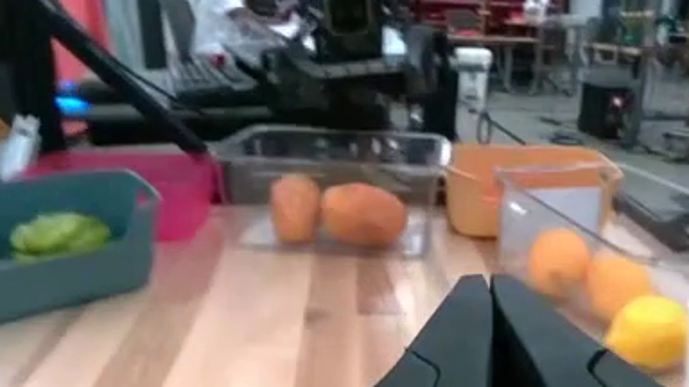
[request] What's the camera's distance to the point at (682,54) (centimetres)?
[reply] Approximately 451.0 centimetres
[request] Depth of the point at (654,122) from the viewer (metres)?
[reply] Approximately 4.725 metres
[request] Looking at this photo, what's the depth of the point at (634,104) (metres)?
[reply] Approximately 4.459 metres
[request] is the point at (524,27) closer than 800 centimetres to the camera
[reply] Yes
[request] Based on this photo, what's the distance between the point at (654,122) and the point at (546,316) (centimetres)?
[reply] Approximately 537.8 centimetres
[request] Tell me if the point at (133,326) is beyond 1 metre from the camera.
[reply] No
